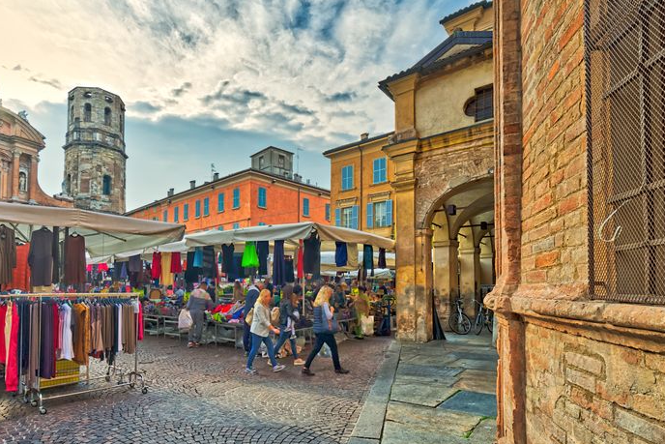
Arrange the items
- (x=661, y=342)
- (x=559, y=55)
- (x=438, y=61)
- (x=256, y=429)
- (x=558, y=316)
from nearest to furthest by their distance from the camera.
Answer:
1. (x=661, y=342)
2. (x=558, y=316)
3. (x=559, y=55)
4. (x=256, y=429)
5. (x=438, y=61)

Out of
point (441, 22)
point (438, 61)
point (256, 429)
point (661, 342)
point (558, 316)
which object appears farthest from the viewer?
point (441, 22)

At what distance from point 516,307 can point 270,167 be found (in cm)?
3401

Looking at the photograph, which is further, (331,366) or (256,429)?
(331,366)

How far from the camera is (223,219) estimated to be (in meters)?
31.8

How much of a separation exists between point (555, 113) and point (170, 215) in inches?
1553

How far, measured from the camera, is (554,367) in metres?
2.45

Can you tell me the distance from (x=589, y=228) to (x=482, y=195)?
35.0 ft

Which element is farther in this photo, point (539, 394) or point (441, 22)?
point (441, 22)

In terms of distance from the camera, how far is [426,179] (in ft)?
37.1

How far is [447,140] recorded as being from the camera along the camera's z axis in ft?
36.3

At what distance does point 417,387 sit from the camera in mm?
6353

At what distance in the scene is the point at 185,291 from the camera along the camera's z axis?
488 inches

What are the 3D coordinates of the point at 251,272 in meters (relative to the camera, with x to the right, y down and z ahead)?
(-2.41, 1.51, 11.56)

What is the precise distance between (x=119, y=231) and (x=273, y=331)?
334cm

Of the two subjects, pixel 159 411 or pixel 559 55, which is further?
pixel 159 411

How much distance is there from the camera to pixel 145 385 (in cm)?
578

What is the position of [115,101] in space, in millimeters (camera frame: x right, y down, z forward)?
(-19766, -10839, 35606)

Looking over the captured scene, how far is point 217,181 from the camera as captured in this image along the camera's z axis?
31714 millimetres

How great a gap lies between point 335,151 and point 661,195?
24874mm

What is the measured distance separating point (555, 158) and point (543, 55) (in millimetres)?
775

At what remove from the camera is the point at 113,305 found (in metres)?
5.62

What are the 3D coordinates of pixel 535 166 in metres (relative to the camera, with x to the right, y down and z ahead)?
(1.38, -0.36, 3.04)
